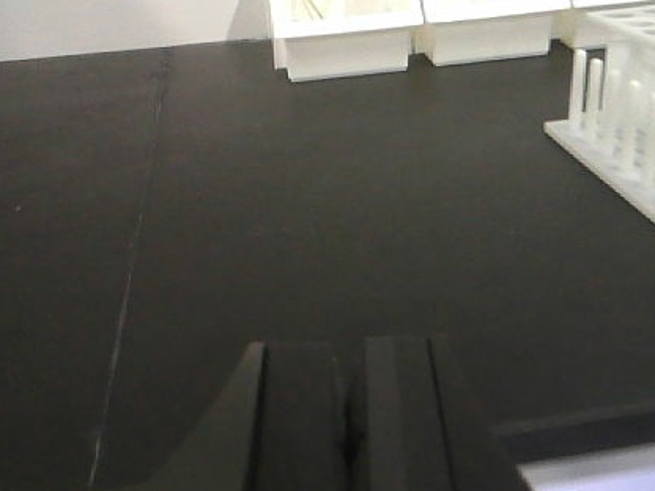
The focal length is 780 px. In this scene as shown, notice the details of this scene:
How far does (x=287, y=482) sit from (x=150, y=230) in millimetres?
475

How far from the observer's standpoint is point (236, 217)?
0.554 meters

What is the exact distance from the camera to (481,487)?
3.27 inches

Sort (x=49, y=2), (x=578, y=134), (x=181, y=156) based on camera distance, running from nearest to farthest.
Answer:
(x=578, y=134) → (x=181, y=156) → (x=49, y=2)

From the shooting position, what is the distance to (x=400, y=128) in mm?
684

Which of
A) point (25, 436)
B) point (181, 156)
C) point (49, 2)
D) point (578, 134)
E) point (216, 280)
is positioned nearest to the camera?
point (25, 436)

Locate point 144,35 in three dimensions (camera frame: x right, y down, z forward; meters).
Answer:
(-0.234, -0.269, 0.983)

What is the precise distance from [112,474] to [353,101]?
1.585ft

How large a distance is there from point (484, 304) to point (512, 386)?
0.070 metres

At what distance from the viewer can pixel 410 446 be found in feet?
0.295

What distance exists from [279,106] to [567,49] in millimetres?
335

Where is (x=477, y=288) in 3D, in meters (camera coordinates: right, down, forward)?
(0.088, 0.025, 0.452)

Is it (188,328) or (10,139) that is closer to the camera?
(188,328)

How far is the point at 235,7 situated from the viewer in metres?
0.981

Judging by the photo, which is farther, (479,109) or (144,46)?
(144,46)

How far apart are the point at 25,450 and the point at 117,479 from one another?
0.052 m

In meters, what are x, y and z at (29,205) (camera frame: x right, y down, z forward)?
(-0.227, -0.031, 0.595)

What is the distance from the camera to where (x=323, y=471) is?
3.53 inches

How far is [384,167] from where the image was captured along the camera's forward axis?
2.004 ft

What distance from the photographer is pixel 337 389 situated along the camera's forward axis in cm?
10.4

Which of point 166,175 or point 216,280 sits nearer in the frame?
point 216,280

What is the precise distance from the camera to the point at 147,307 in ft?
1.515

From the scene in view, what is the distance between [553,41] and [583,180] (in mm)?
369
